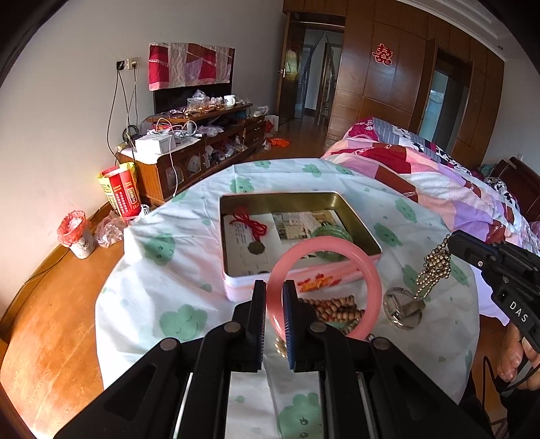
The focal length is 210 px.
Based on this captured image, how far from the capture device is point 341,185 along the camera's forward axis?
1.428ft

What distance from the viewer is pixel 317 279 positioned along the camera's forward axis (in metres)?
0.225

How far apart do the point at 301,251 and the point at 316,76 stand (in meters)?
5.342

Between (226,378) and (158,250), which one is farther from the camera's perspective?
(158,250)

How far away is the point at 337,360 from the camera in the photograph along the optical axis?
58 mm

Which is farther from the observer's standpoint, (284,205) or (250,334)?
(284,205)

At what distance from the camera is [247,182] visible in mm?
399

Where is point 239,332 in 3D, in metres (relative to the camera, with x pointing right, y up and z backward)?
(-0.013, -0.039, -0.074)

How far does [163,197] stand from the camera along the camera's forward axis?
1.127 meters

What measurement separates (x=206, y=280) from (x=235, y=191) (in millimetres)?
194

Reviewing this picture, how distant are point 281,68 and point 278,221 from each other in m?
3.188

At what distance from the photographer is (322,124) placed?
12.194 ft

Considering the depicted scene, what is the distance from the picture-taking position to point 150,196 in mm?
1176

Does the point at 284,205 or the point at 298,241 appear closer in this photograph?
the point at 298,241

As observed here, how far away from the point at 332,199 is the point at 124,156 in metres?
1.339

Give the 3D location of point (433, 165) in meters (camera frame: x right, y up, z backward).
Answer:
(0.749, 0.313, -0.713)

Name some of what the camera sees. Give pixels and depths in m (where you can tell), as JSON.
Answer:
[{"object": "round silver pendant", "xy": [403, 309], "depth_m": 0.216}, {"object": "small bin", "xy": [76, 233]}, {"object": "coin", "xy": [256, 248], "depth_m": 0.283}, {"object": "gold bead chain", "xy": [433, 267]}, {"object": "cluttered wooden cabinet", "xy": [189, 149], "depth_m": 1.158}, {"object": "pink bangle", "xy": [364, 263]}]

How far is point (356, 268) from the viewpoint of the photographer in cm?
23.3
